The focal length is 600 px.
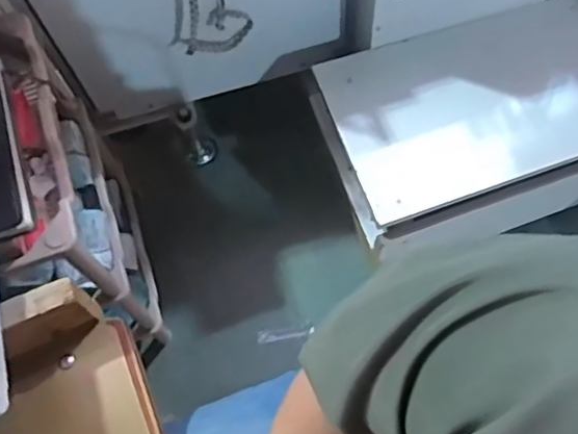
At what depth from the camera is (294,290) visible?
1113 millimetres

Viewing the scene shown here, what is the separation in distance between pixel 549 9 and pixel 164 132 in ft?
2.620

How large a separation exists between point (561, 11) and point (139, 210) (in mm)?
892

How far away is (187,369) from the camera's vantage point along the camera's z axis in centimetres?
104.8

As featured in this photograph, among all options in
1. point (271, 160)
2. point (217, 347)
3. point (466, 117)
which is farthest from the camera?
point (271, 160)

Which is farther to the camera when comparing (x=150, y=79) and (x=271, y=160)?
(x=271, y=160)

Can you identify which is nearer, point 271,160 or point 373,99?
point 373,99

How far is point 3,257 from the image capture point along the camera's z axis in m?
0.651

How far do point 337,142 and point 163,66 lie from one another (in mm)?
320

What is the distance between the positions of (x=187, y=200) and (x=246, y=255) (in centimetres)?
16.1

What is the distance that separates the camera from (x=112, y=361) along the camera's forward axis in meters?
0.579

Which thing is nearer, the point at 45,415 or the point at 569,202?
the point at 45,415

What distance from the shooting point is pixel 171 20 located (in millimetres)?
942

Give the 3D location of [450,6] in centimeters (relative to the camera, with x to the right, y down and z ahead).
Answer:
(28.1, -36.5, 98.2)

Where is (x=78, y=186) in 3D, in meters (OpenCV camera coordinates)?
(-0.293, -0.046, 0.895)

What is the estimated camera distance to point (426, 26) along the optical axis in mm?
998

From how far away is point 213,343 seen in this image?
1.074 metres

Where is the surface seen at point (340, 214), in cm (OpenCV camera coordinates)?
(10.4, -0.6, 116.0)

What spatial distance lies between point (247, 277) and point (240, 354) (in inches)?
5.84

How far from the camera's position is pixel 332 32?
1.054 m

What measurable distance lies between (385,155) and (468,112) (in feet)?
0.554

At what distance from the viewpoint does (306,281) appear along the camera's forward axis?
1116 mm

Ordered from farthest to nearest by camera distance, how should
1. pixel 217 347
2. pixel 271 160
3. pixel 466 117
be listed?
pixel 271 160
pixel 217 347
pixel 466 117
